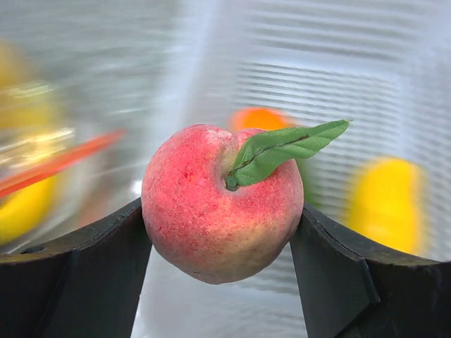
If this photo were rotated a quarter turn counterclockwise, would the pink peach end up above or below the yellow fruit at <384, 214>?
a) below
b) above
a

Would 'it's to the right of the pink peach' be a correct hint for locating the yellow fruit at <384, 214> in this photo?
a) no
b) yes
b

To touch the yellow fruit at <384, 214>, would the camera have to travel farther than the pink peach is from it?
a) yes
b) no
a

